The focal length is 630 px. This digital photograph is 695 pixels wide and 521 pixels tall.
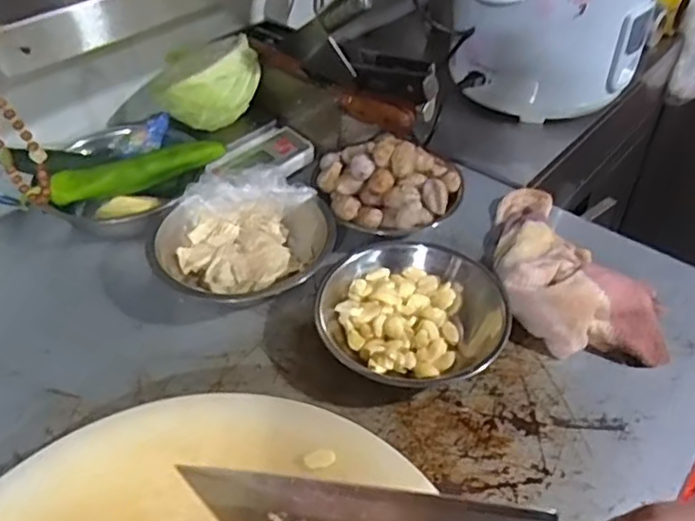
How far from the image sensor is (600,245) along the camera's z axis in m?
0.768

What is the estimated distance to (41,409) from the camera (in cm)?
60.4

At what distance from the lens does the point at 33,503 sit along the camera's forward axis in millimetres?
483

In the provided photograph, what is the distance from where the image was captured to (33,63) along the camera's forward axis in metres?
0.769

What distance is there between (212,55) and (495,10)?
1.302 ft

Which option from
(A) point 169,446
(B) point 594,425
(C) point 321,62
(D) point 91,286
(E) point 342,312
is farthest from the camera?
(C) point 321,62

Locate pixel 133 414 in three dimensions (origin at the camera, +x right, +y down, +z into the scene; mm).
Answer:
(-178, 128, 535)

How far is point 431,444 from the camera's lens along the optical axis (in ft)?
1.875

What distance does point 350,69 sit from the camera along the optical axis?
845mm

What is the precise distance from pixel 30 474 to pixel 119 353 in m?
0.169

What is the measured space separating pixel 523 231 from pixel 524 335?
14.6 centimetres

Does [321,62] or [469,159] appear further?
[469,159]

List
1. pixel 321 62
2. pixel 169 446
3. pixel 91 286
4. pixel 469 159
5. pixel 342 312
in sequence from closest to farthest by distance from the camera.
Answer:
pixel 169 446, pixel 342 312, pixel 91 286, pixel 321 62, pixel 469 159

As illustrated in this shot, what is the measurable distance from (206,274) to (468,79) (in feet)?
1.653

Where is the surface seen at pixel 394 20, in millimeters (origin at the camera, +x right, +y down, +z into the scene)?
(93, -471, 1213)

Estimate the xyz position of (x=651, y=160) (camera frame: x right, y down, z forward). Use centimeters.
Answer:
(80.9, -26.9, 163.8)

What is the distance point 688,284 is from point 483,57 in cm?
44.3

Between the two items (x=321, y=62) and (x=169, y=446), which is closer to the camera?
(x=169, y=446)

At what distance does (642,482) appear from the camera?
546 millimetres

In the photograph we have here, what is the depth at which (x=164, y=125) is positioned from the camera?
0.840m

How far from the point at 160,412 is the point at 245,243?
0.256 m

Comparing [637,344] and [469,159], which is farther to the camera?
[469,159]

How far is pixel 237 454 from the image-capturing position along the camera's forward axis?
0.509 m
